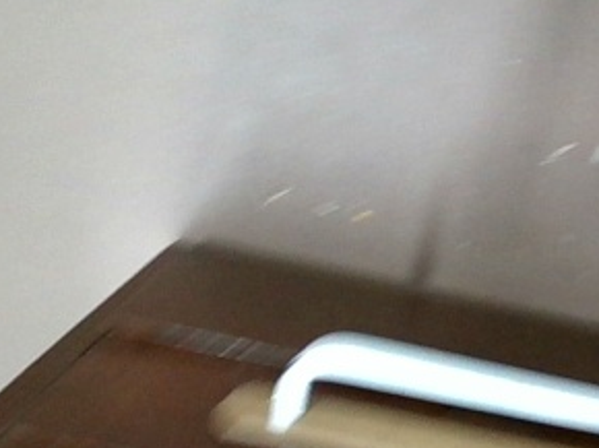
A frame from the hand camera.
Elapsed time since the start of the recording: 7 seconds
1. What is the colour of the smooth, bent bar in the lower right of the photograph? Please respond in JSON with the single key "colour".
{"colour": "white"}
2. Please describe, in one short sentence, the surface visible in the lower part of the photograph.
It is a dark brown surface with a straight edge on the left.
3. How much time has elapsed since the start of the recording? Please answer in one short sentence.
The elapsed time since the start of the recording is 7 seconds.
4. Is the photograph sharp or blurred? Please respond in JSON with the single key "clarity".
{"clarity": "blurred"}
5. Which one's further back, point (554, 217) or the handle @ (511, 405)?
point (554, 217)
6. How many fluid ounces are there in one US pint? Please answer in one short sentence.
There are 16 US fluid ounces in one US pint.
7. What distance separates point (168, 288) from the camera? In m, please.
0.371 m
